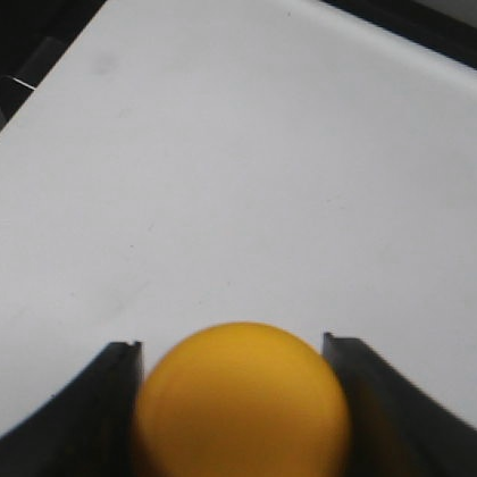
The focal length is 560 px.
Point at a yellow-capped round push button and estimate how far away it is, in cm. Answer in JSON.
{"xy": [242, 417], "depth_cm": 9.5}
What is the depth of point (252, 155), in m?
0.207
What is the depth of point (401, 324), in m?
0.187
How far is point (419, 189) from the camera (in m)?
0.208
